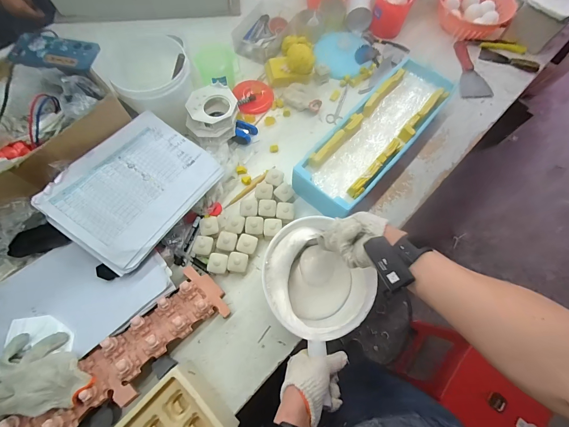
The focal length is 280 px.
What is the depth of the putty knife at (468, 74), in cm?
87.3
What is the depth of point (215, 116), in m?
0.654
